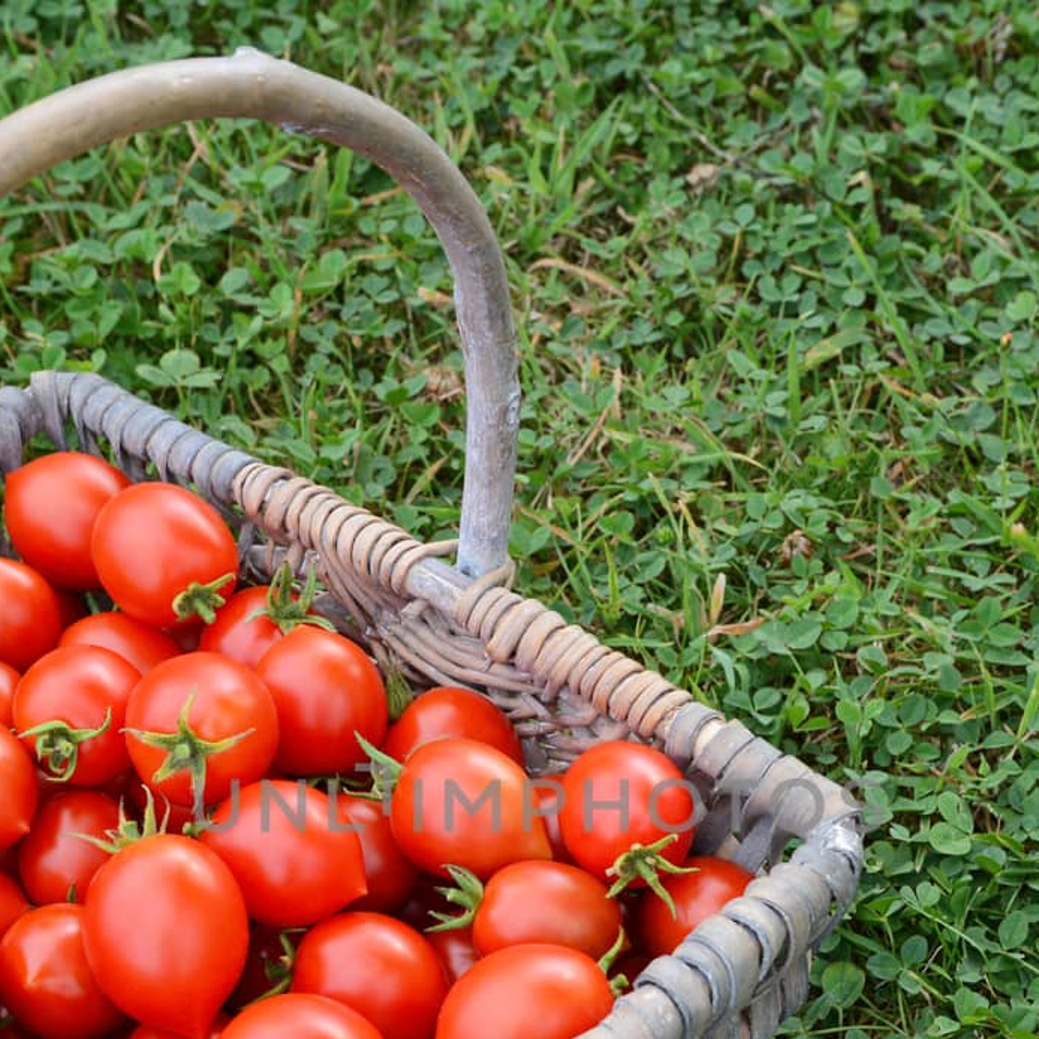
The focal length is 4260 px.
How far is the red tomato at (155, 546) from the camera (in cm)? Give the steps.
Endpoints: (90, 554), (239, 555)
Real size ≈ 4.1 cm
Size in pixels = √((239 - 90)² + (555 - 554)²) = 149 px
Distance from the camera = focal length × real size / size in pixels = 4260 × 4.1 / 149 = 117.2 cm
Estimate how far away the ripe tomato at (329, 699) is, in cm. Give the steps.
Endpoints: (314, 625), (314, 776)
Real size ≈ 4.1 cm
Size in pixels = 776 - 625 = 151 px
Distance from the camera = focal length × real size / size in pixels = 4260 × 4.1 / 151 = 115.7 cm
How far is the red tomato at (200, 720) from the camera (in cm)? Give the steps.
Endpoints: (190, 651), (189, 807)
Real size ≈ 4.1 cm
Size in pixels = √((190 - 189)² + (807 - 651)²) = 156 px
Distance from the camera = focal length × real size / size in pixels = 4260 × 4.1 / 156 = 112.0 cm
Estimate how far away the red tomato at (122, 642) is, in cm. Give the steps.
Endpoints: (73, 622), (177, 654)
Real size ≈ 3.0 cm
Size in pixels = √((177 - 73)² + (654 - 622)²) = 109 px
Distance from the camera = focal length × real size / size in pixels = 4260 × 3.0 / 109 = 117.2 cm
